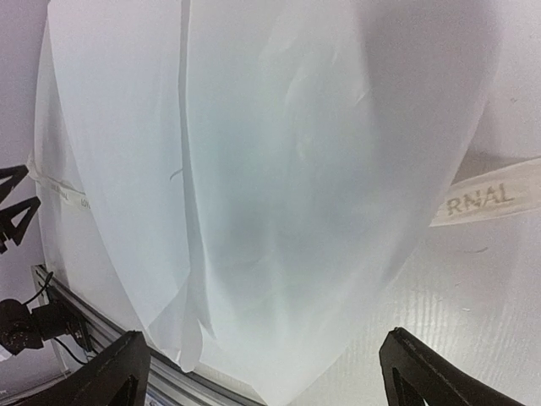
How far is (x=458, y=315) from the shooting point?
0.395ft

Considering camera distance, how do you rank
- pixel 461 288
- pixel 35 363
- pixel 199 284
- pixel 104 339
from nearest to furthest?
pixel 461 288, pixel 199 284, pixel 104 339, pixel 35 363

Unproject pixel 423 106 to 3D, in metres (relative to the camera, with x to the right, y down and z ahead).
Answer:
(0.077, -0.047, 0.121)

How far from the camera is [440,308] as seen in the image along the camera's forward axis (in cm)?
12.6

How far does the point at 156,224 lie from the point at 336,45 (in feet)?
0.652

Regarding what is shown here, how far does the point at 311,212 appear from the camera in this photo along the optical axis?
0.161 metres

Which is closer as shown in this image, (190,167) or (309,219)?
(309,219)

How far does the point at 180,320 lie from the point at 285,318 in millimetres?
114

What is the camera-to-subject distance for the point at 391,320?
0.465ft

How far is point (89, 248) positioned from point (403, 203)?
0.378 m

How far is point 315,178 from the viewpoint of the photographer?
157 millimetres

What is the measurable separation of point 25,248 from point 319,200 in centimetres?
67.6

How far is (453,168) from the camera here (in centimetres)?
11.7

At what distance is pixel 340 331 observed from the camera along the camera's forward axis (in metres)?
0.160

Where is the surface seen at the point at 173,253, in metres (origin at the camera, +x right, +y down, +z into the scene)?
(-0.076, 0.042, 0.235)

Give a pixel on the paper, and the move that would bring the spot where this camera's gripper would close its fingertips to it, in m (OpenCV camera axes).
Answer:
[279, 194], offset (0.006, -0.056, 0.077)

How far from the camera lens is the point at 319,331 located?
0.548 ft

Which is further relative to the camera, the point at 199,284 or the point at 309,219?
the point at 199,284
